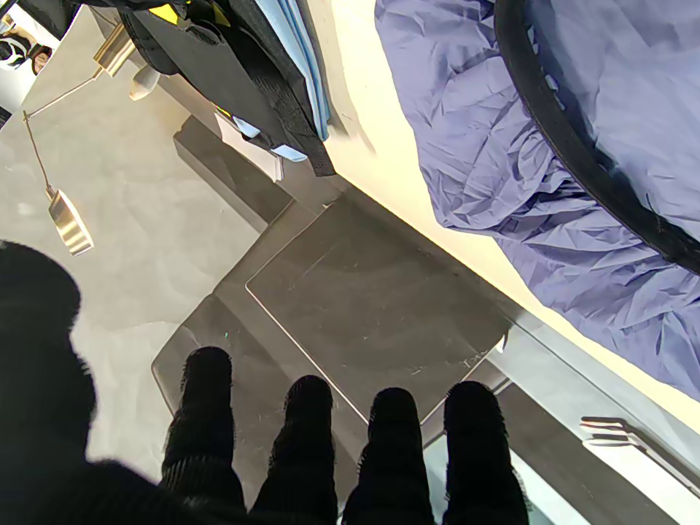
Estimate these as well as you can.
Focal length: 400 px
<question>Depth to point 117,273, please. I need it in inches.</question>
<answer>28.8 in from the camera.</answer>
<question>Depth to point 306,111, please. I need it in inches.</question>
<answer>14.7 in from the camera.</answer>
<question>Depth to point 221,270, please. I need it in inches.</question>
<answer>26.2 in from the camera.</answer>
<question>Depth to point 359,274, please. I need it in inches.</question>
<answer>22.0 in from the camera.</answer>
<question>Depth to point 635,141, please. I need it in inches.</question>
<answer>7.0 in from the camera.</answer>
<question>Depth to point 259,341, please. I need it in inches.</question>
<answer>22.6 in from the camera.</answer>
